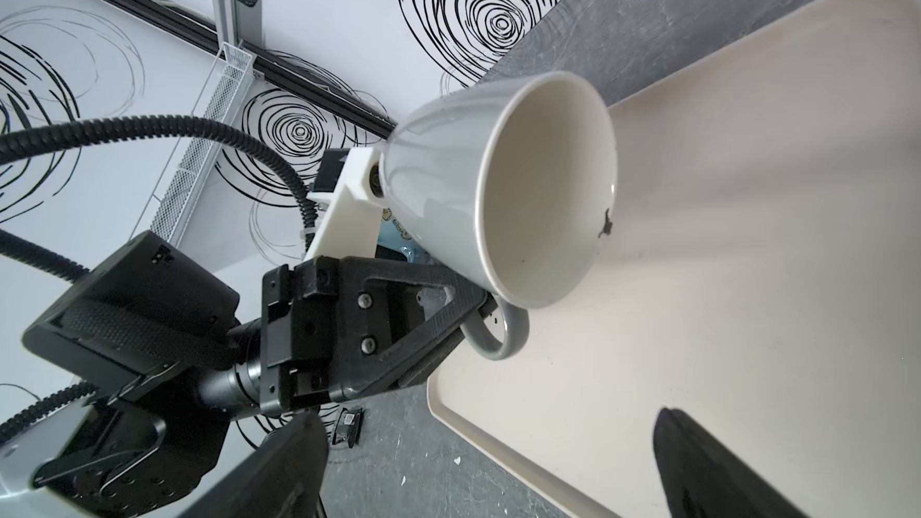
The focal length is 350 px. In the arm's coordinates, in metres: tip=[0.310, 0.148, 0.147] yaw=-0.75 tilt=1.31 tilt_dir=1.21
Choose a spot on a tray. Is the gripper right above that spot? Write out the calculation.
Tray: at (758, 297)
Going straight down, the gripper lands at: (737, 464)
Error right in the image ≈ 0.035 m
Error up in the image ≈ 0.063 m
Image right, in the arm's axes = (cos(yaw), sin(yaw)) = (cos(-0.75), sin(-0.75)) = (0.732, -0.682)
Image up, in the arm's axes = (-sin(yaw), cos(yaw)) = (0.682, 0.732)
Move = error right × image right + error up × image up = 0.035 × (0.732, -0.682) + 0.063 × (0.682, 0.732) = (0.069, 0.022) m
Target = tip + move = (0.310, 0.148) + (0.069, 0.022) = (0.379, 0.170) m
Distance to move = √(0.069² + 0.022²) = 0.072 m
Lined up (within 0.02 m)? 0.072 ≥ 0.02, so no
